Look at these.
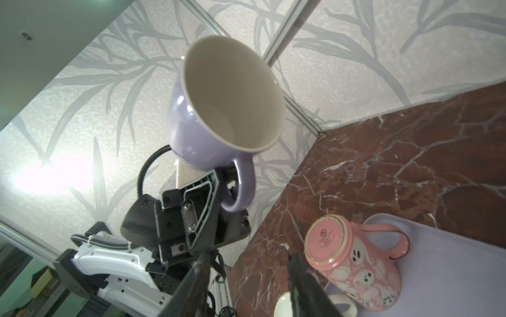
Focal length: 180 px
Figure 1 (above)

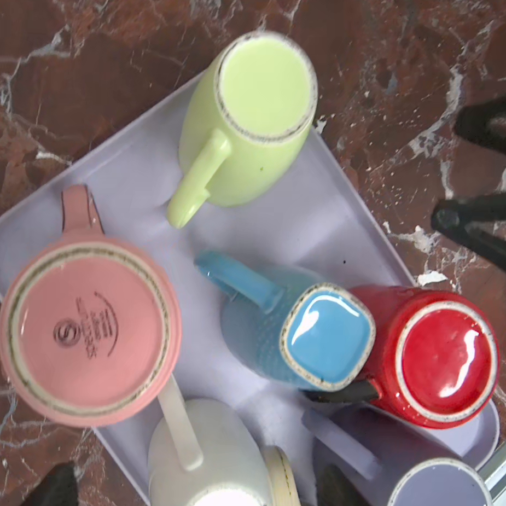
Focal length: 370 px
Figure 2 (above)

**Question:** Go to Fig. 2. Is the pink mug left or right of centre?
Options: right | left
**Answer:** left

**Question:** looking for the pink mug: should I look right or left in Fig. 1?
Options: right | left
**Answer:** right

